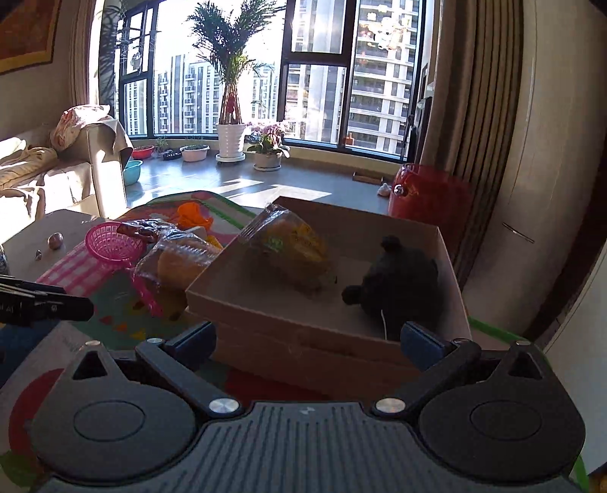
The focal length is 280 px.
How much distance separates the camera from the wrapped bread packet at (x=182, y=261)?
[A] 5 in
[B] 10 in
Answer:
B
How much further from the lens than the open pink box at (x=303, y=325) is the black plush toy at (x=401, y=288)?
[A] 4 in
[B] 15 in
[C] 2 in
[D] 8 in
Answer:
C
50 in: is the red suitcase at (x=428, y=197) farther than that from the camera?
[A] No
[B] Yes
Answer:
A
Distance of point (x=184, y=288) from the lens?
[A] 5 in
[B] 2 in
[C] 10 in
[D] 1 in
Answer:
C
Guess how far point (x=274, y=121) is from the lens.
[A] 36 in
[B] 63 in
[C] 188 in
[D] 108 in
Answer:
D
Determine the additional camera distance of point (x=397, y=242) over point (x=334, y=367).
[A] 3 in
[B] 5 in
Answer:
A
